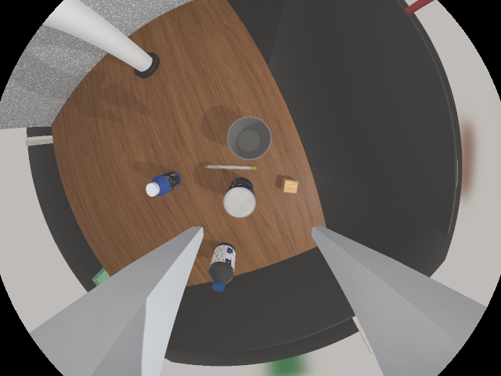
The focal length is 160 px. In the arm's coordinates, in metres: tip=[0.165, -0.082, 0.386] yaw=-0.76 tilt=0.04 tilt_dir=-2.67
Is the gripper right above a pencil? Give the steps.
Pencil: pixel (231, 167)
Spot straight below the gripper: (250, 170)
Error right in the image ≈ -0.050 m
Error up in the image ≈ 0.009 m
Image right, in the arm's axes = (cos(yaw), sin(yaw)) = (cos(-0.76), sin(-0.76)) = (0.725, -0.689)
Image up, in the arm's axes = (-sin(yaw), cos(yaw)) = (0.689, 0.725)
Move = error right × image right + error up × image up = -0.050 × (0.725, -0.689) + 0.009 × (0.689, 0.725) = (-0.030, 0.041) m
Goal = tip + move = (0.165, -0.082) + (-0.030, 0.041) = (0.135, -0.041) m
Length of the move = √((-0.030)² + 0.041²) = 0.051 m
Lined up (within 0.02 m)? 0.051 ≥ 0.02, so no
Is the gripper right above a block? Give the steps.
Block: pixel (290, 186)
Spot straight below the gripper: (250, 170)
Error right in the image ≈ 0.102 m
Error up in the image ≈ -0.034 m
Image right, in the arm's axes = (cos(yaw), sin(yaw)) = (cos(-0.76), sin(-0.76)) = (0.725, -0.689)
Image up, in the arm's axes = (-sin(yaw), cos(yaw)) = (0.689, 0.725)
Move = error right × image right + error up × image up = 0.102 × (0.725, -0.689) + (-0.034) × (0.689, 0.725) = (0.051, -0.095) m
Goal = tip + move = (0.165, -0.082) + (0.051, -0.095) = (0.216, -0.177) m
Length of the move = √(0.051² + (-0.095)²) = 0.108 m
Lined up (within 0.02 m)? 0.108 ≥ 0.02, so no
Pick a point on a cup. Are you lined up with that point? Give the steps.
Cup: pixel (249, 138)
Spot straight below the gripper: (250, 170)
Error right in the image ≈ -0.004 m
Error up in the image ≈ 0.084 m
Image right, in the arm's axes = (cos(yaw), sin(yaw)) = (cos(-0.76), sin(-0.76)) = (0.725, -0.689)
Image up, in the arm's axes = (-sin(yaw), cos(yaw)) = (0.689, 0.725)
Move = error right × image right + error up × image up = -0.004 × (0.725, -0.689) + 0.084 × (0.689, 0.725) = (0.055, 0.064) m
Goal = tip + move = (0.165, -0.082) + (0.055, 0.064) = (0.220, -0.018) m
Length of the move = √(0.055² + 0.064²) = 0.084 m
Lined up (within 0.02 m)? 0.084 ≥ 0.02, so no
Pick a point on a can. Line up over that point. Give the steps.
Can: pixel (239, 198)
Spot straight below the gripper: (250, 170)
Error right in the image ≈ -0.022 m
Error up in the image ≈ -0.040 m
Image right, in the arm's axes = (cos(yaw), sin(yaw)) = (cos(-0.76), sin(-0.76)) = (0.725, -0.689)
Image up, in the arm's axes = (-sin(yaw), cos(yaw)) = (0.689, 0.725)
Move = error right × image right + error up × image up = -0.022 × (0.725, -0.689) + (-0.040) × (0.689, 0.725) = (-0.044, -0.014) m
Goal = tip + move = (0.165, -0.082) + (-0.044, -0.014) = (0.121, -0.096) m
Length of the move = √((-0.044)² + (-0.014)²) = 0.046 m
Lined up to begin with (within 0.02 m)? 0.046 ≥ 0.02, so no
